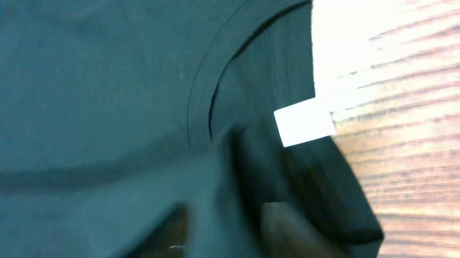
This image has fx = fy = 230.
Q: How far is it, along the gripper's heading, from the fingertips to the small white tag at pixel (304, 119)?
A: 8.5cm
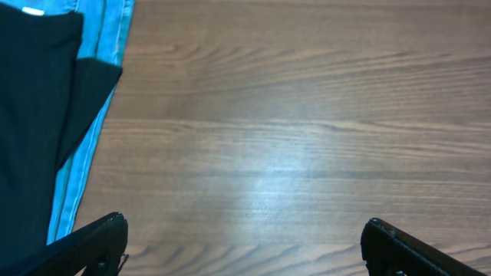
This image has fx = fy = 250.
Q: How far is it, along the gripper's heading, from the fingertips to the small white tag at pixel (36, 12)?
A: 32.4cm
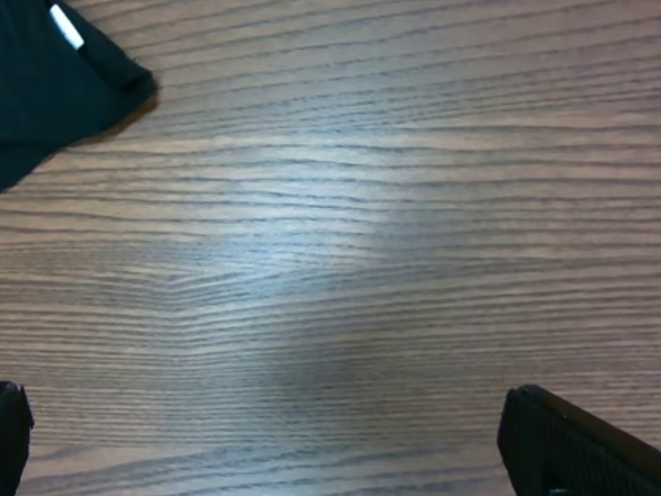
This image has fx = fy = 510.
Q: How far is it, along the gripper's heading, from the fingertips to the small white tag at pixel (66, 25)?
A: 22.4cm
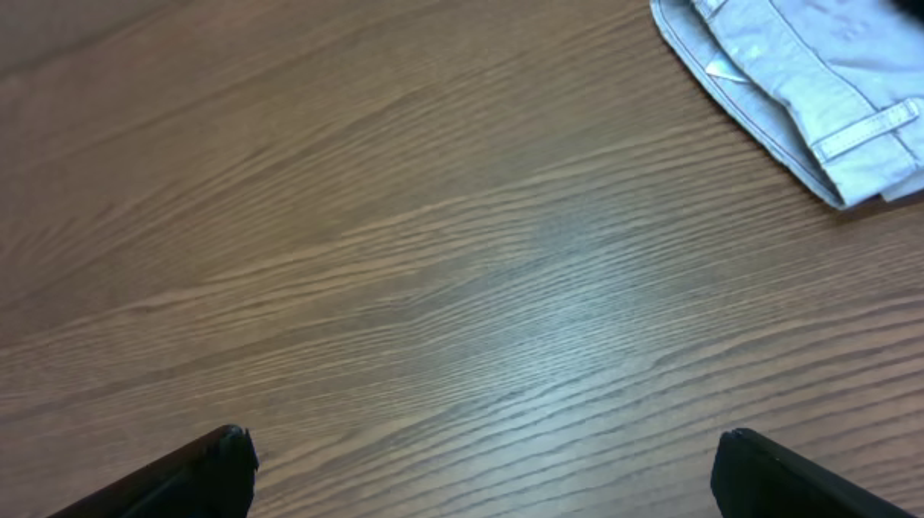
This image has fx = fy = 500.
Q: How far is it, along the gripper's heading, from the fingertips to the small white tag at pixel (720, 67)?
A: 32.0cm
